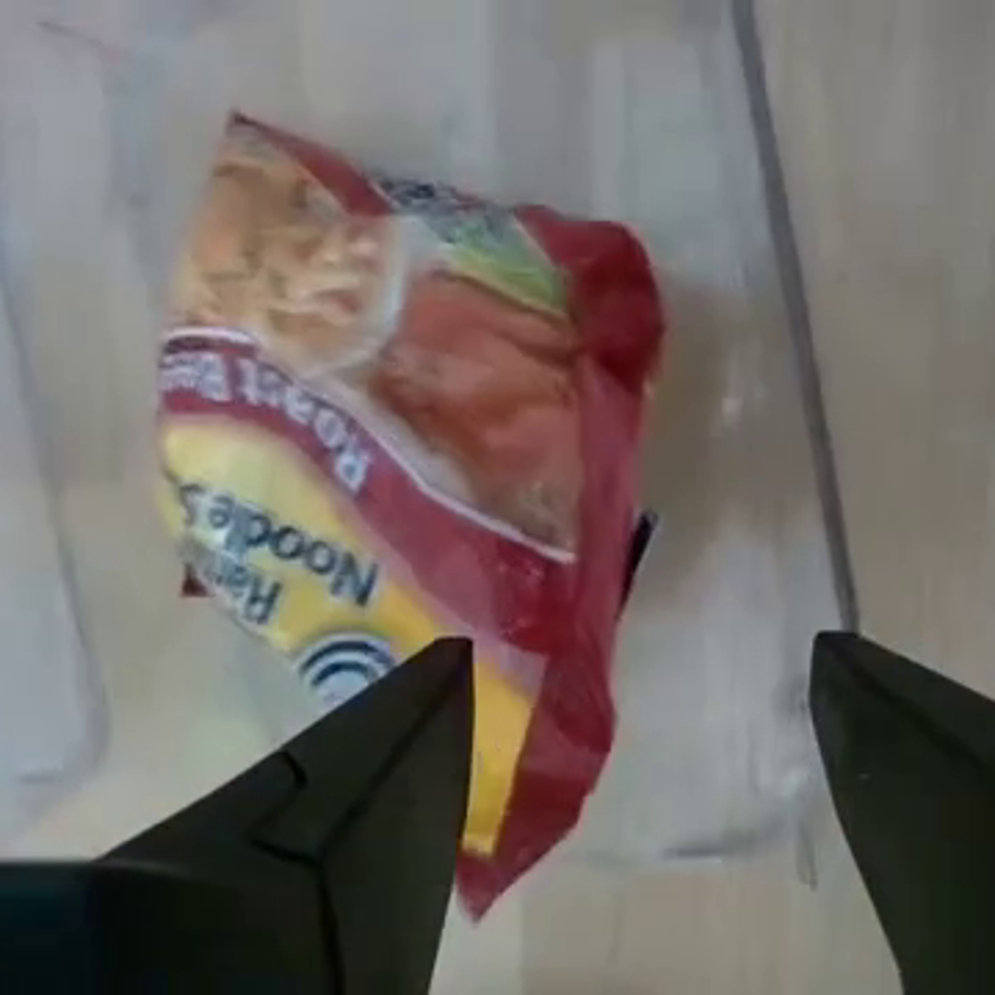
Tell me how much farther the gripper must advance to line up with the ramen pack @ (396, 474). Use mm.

33

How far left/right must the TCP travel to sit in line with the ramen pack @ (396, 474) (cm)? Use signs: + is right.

-3.4

